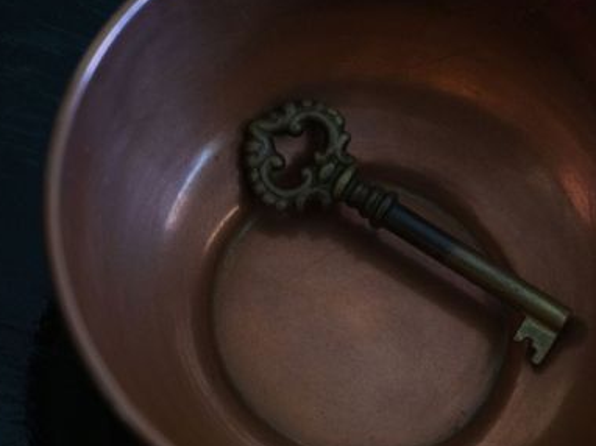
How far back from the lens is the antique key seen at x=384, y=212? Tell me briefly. 31.7 cm, roughly.
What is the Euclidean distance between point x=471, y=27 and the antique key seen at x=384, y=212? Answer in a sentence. I get 4.1 cm.
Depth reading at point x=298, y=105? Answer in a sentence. The depth is 32.6 cm.
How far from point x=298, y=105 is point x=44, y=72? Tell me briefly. About 4.9 cm apart.
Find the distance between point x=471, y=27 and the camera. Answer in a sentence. It's roughly 32.5 cm from the lens.
